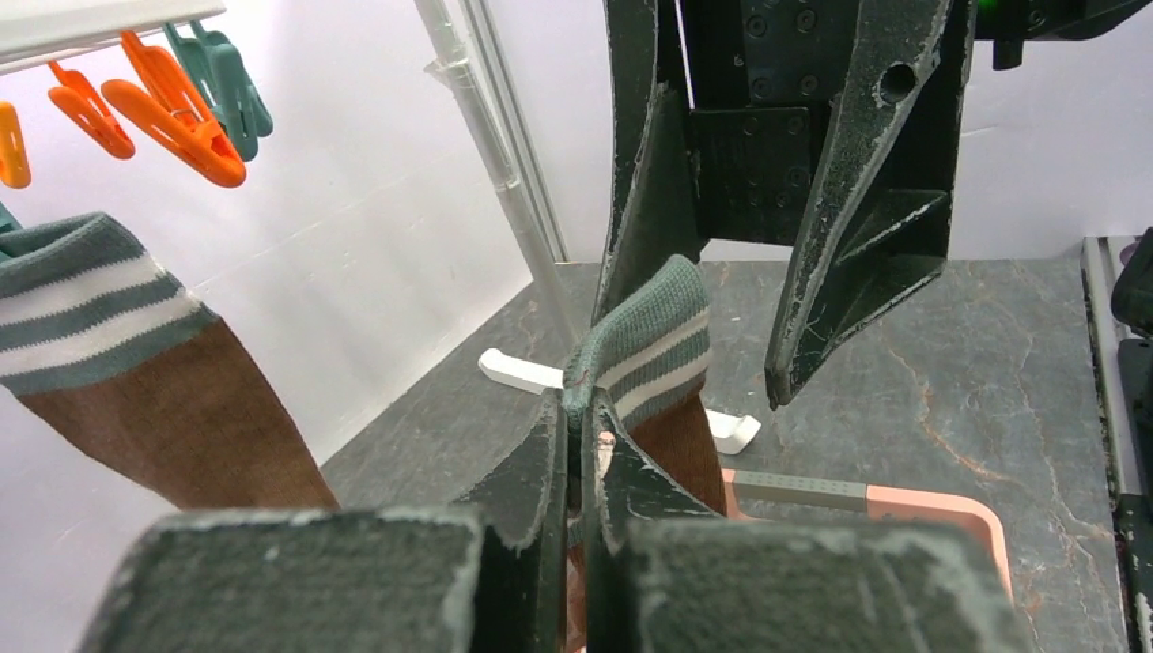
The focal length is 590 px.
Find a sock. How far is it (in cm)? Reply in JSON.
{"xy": [125, 363], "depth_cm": 20.3}
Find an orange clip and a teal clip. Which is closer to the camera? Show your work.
Orange clip: at (170, 112), depth ≈ 23.5 cm
Teal clip: at (210, 60), depth ≈ 27.5 cm
Compare the depths: 23.5 < 27.5
Closer to the camera: orange clip
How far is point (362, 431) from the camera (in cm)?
72.0
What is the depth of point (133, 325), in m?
0.199
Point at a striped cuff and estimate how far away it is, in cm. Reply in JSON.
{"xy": [98, 309], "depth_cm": 19.1}
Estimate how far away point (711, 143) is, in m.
0.204
